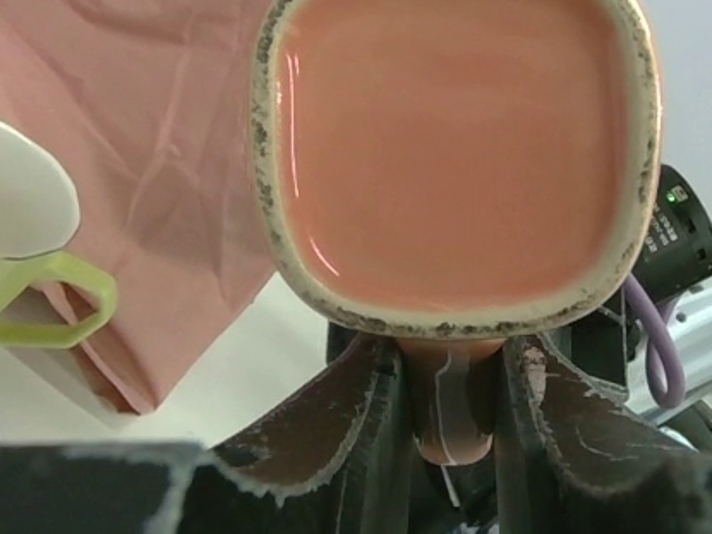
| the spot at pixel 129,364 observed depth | 0.455 metres |
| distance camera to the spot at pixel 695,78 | 0.641 metres |
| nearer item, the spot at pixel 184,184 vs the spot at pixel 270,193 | the spot at pixel 270,193 |
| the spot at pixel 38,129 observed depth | 0.444 metres |
